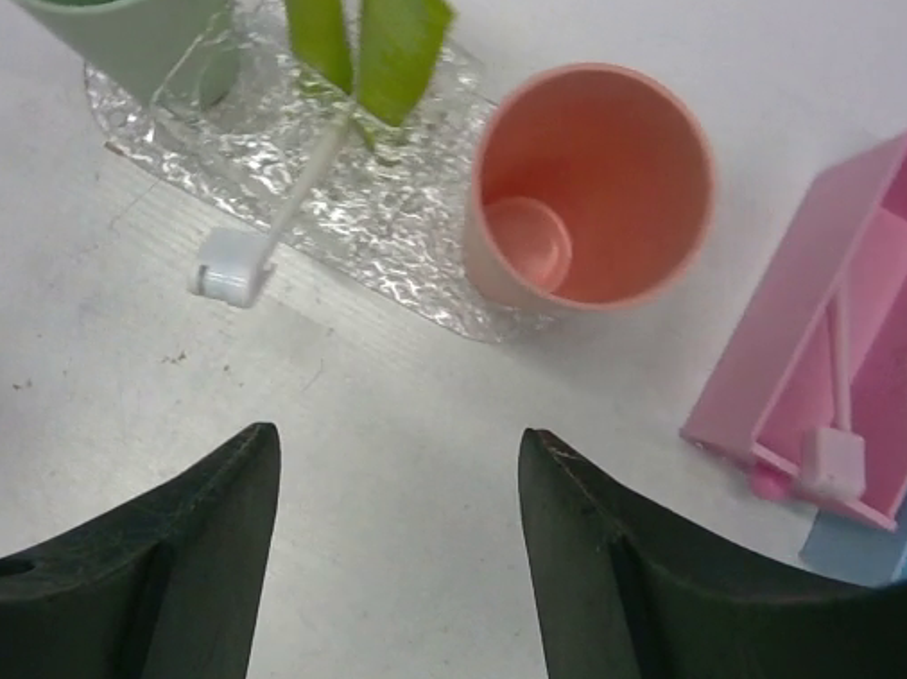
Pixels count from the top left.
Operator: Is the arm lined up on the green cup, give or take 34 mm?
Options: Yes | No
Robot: No
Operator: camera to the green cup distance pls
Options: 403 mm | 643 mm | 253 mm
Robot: 253 mm
